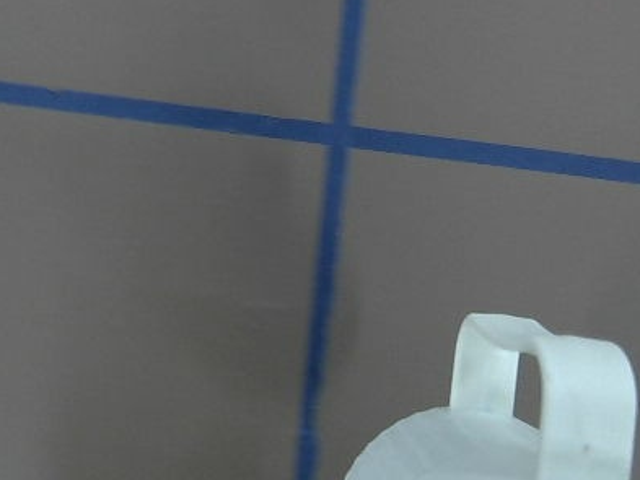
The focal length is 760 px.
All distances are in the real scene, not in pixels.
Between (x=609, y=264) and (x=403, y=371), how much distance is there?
106mm

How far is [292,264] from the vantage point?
34.6cm

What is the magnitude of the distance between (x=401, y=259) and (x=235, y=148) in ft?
0.300

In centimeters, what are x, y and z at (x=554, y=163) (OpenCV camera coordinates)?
(10.7, -3.5, 34.9)

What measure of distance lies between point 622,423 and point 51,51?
295 mm

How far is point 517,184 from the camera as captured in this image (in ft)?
1.144

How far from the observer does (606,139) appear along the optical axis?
350 millimetres

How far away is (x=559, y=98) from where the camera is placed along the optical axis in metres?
0.351

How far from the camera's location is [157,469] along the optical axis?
1.115 ft

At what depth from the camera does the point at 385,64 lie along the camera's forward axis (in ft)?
1.156

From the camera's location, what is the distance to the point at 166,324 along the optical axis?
13.55 inches

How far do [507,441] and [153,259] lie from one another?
200 mm

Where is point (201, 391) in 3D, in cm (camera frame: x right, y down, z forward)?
(-5.4, 6.9, 34.2)

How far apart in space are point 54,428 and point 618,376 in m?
0.259

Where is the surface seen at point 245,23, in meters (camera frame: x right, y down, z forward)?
(-0.035, -0.099, 0.353)

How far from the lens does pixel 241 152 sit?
13.76 inches

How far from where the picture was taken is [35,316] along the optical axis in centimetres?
34.4

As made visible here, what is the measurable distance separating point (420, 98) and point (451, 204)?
0.051 m
